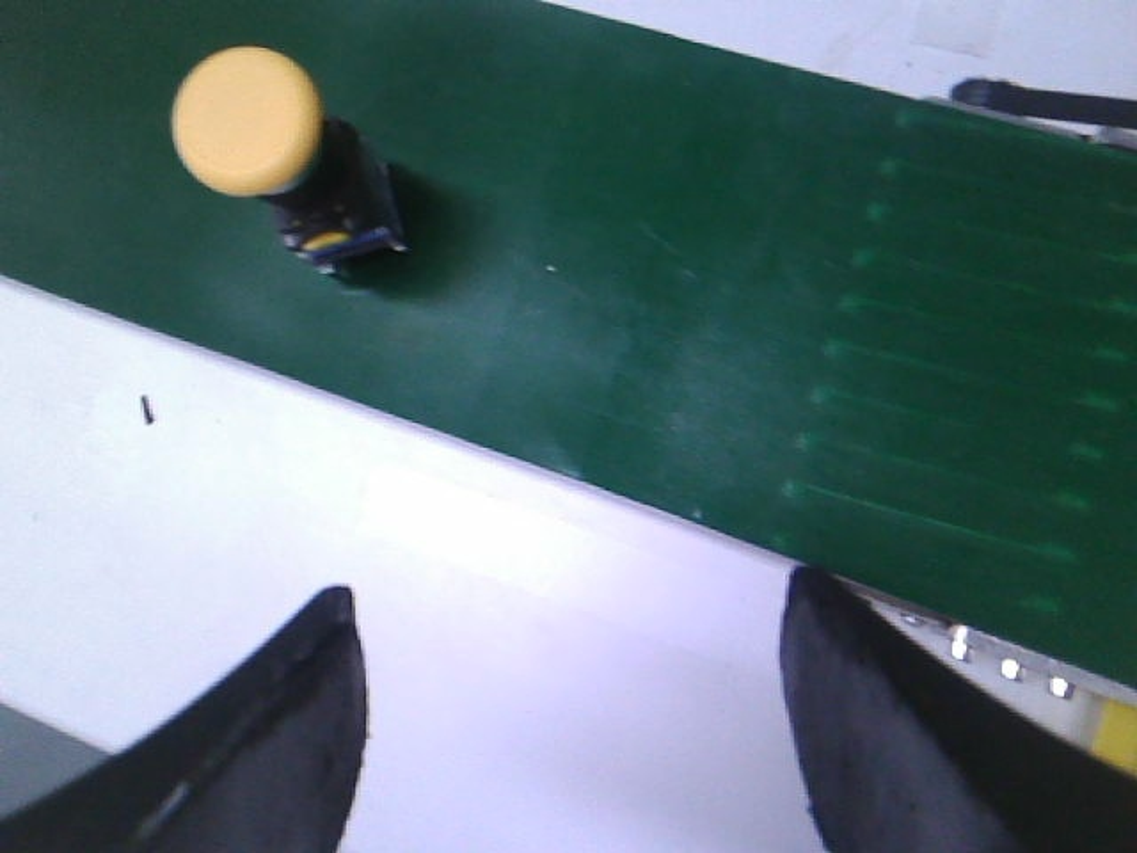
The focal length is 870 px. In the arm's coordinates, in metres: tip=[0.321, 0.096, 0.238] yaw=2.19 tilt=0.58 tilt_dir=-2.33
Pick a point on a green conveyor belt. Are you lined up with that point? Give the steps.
Green conveyor belt: at (814, 315)
Where the gripper would land: (657, 612)
Offset right in the picture ≈ 0.056 m
Offset up in the picture ≈ 0.089 m
Picture right, in the arm's axes = (cos(yaw), sin(yaw)) = (cos(2.19), sin(2.19)) = (-0.580, 0.814)
Picture up, in the arm's axes = (-sin(yaw), cos(yaw)) = (-0.814, -0.580)
Move = offset right × picture right + offset up × picture up = 0.056 × (-0.580, 0.814) + 0.089 × (-0.814, -0.580) = (-0.105, -0.006) m
Target = tip + move = (0.321, 0.096) + (-0.105, -0.006) = (0.216, 0.090) m
Distance to move = √((-0.105)² + (-0.006)²) = 0.105 m
Lined up (within 0.02 m)? 0.105 ≥ 0.02, so no
